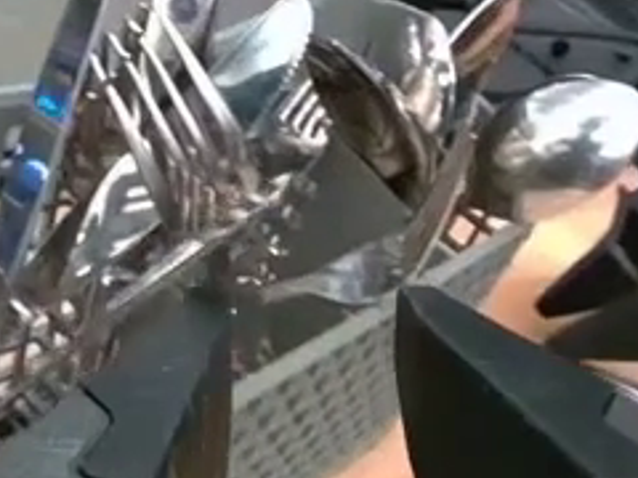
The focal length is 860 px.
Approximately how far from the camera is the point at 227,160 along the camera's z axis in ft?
0.680

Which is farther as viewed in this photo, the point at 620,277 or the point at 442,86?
the point at 620,277

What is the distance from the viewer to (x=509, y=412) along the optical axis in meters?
0.078

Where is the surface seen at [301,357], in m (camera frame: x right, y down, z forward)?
(-0.005, 0.029, 0.219)

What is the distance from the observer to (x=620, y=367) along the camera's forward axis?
0.486 m

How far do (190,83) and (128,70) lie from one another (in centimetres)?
1.6

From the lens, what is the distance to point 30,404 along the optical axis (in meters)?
0.201

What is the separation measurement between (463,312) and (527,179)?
20.7cm

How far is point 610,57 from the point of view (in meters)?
3.481

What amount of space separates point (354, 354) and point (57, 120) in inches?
4.16

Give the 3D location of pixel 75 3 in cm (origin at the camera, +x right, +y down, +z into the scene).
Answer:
(-5.7, -5.5, 19.4)

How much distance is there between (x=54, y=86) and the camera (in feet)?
0.623

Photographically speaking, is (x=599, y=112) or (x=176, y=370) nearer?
(x=176, y=370)

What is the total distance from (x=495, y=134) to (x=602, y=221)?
330 mm

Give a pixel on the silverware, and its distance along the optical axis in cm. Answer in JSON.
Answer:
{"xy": [232, 115], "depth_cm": 21.0}

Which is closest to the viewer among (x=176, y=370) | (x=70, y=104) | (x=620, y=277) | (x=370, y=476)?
(x=176, y=370)

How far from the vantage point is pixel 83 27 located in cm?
19.1

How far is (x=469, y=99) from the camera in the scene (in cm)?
29.9
